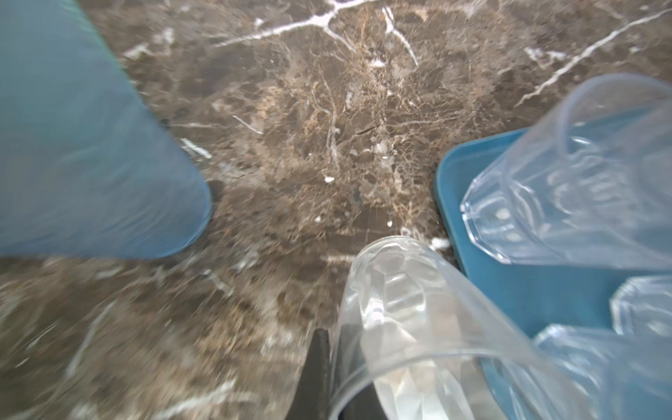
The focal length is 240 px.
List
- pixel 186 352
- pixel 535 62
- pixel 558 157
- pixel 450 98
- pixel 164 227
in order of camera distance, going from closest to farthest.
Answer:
1. pixel 558 157
2. pixel 164 227
3. pixel 186 352
4. pixel 450 98
5. pixel 535 62

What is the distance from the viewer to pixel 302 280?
165 millimetres

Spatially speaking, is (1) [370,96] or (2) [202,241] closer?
(2) [202,241]

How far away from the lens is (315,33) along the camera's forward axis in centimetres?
21.9

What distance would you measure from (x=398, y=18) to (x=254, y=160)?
0.196m

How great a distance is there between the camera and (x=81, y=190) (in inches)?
2.86

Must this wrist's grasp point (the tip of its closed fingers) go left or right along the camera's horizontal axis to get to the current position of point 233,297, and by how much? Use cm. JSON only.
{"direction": "left", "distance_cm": 6.7}

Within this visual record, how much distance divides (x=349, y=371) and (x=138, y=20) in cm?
29.6

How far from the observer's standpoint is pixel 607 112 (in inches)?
4.84

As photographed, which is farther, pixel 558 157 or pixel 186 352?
pixel 186 352

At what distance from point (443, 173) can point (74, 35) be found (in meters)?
0.199

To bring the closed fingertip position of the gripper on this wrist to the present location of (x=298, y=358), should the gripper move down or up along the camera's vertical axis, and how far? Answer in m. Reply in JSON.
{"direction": "down", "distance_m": 0.040}

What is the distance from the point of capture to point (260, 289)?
16.1cm

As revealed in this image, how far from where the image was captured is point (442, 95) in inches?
8.48

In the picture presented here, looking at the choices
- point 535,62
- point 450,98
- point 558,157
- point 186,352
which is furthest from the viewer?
point 535,62

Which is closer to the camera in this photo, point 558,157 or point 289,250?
point 558,157

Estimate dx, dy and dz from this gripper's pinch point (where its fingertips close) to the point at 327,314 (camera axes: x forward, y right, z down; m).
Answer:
(0.065, -0.004, 0.017)

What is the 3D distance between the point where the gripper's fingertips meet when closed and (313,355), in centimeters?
1.9

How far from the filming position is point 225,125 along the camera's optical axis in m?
0.188

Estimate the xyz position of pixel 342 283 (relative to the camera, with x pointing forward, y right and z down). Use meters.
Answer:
(0.167, 0.006, 0.049)

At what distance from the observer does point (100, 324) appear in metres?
0.147

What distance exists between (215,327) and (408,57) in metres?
0.263

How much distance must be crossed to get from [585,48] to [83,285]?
484mm

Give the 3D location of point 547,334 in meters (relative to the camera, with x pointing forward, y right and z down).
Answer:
(0.162, 0.148, 0.081)

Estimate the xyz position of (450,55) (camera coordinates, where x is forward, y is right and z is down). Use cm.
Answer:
(22.9, 11.4, -13.9)

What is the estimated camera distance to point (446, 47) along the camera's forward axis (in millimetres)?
231

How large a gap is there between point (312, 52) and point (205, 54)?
9.2 cm
